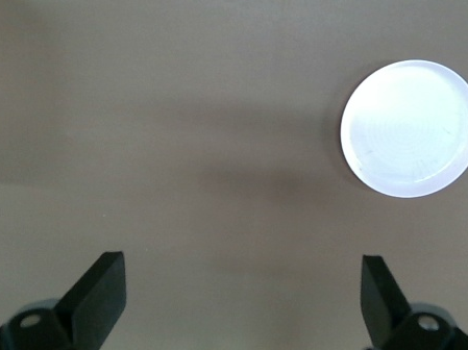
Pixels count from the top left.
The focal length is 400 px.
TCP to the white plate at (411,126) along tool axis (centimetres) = 38.0
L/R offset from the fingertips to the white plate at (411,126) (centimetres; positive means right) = 20.0
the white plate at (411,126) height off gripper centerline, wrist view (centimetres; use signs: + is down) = -0.5
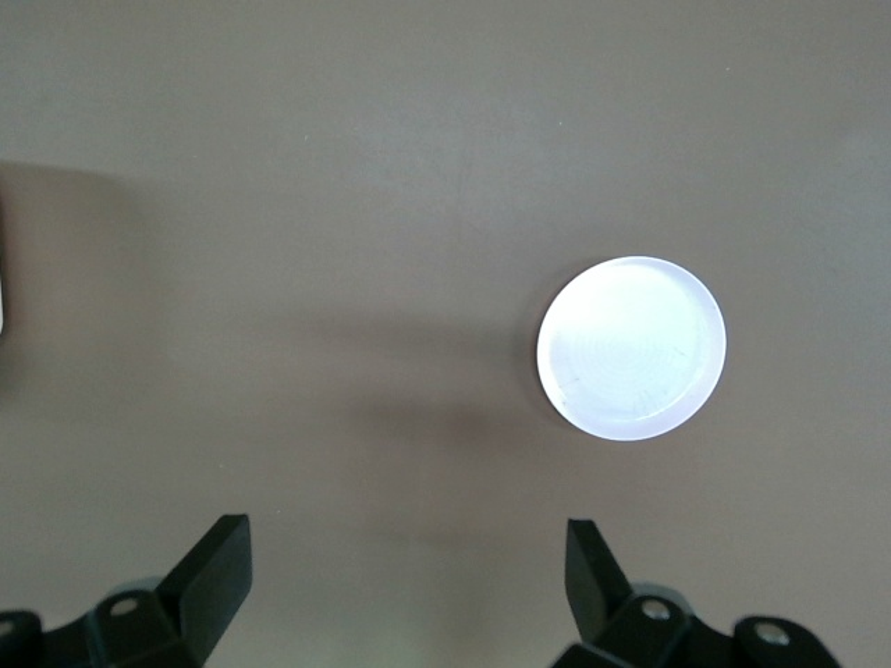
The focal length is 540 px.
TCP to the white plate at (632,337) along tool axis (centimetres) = 37.9
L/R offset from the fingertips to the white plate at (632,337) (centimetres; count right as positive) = 19.9
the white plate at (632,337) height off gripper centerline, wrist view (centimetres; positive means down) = -1.5
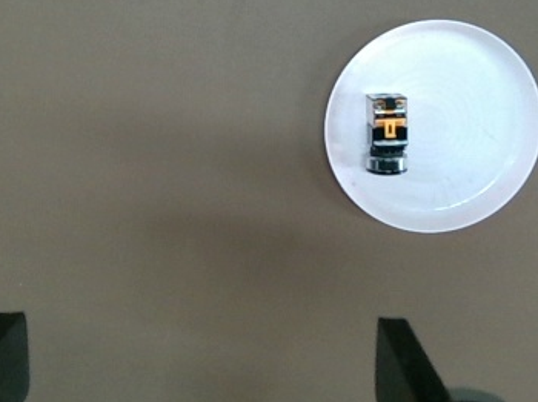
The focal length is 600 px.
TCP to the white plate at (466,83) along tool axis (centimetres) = 35.7
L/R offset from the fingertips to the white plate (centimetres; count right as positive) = 20.5
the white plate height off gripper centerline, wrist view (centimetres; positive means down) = -4.7
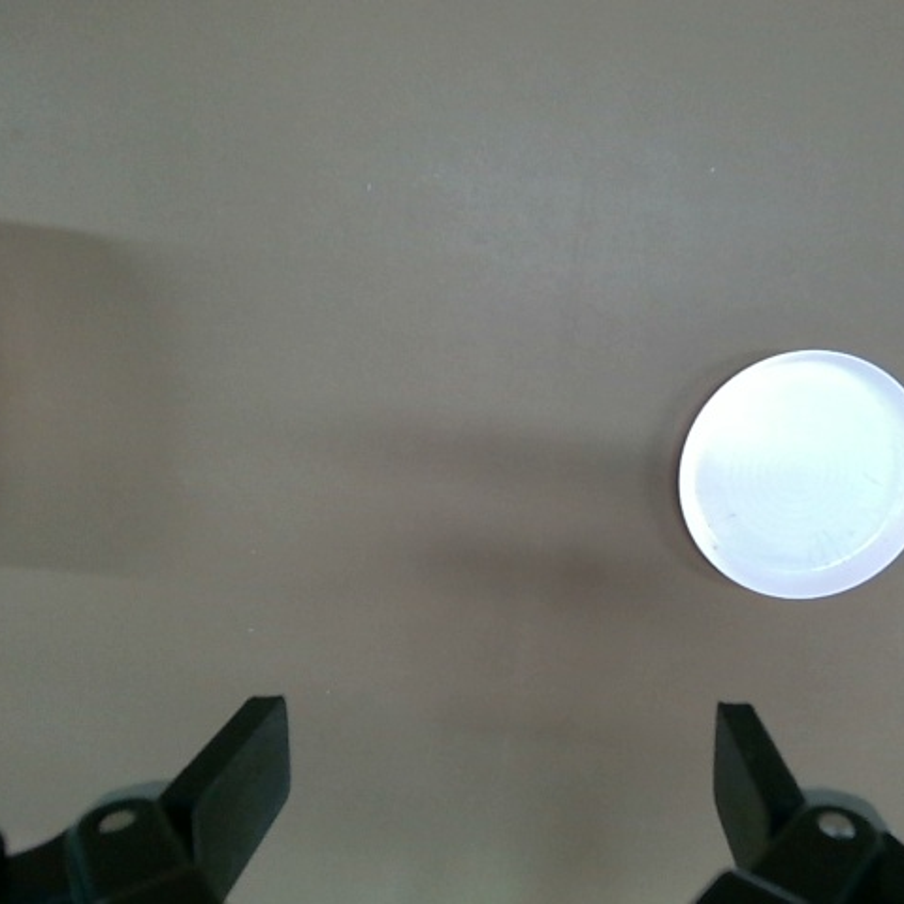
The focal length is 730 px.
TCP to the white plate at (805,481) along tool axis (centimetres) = 38.1
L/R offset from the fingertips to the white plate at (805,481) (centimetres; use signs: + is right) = 20.0
